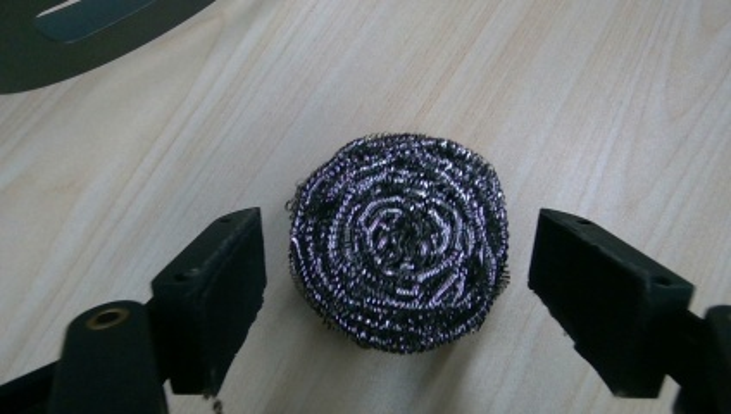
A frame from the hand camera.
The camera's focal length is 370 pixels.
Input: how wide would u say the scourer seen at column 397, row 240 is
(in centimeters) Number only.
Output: 5.4
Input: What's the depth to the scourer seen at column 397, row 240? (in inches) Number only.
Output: 3.5
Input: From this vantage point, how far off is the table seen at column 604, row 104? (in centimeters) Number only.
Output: 14.2
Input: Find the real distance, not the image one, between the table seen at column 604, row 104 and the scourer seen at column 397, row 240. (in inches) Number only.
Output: 4.4
